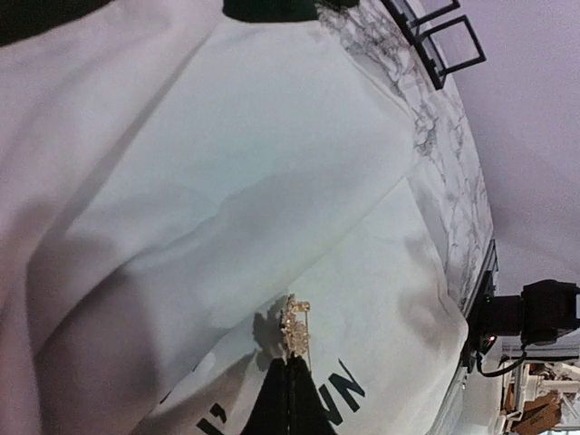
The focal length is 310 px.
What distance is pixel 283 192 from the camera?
0.117m

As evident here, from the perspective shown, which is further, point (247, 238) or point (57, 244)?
point (247, 238)

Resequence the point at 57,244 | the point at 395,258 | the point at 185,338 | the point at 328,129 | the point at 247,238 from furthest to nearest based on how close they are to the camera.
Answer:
the point at 395,258 > the point at 328,129 > the point at 247,238 > the point at 185,338 > the point at 57,244

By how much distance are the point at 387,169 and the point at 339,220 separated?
0.041m

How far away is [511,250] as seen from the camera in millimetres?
519

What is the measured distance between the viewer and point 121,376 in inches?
2.54

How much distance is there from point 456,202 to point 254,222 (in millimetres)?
286

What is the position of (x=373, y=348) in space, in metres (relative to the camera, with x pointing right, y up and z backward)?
(0.047, -0.073, -0.152)

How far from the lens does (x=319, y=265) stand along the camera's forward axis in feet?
0.439

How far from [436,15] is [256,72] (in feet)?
1.143

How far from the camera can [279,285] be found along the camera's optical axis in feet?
0.355

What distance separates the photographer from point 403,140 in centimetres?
15.1

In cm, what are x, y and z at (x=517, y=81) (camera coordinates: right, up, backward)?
(41.9, 24.0, -41.8)

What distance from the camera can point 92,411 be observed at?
56mm

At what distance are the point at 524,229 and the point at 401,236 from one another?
495 mm

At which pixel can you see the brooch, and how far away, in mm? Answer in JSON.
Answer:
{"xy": [294, 328], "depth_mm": 105}

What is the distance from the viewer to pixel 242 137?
0.364ft

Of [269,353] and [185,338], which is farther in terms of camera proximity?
[269,353]
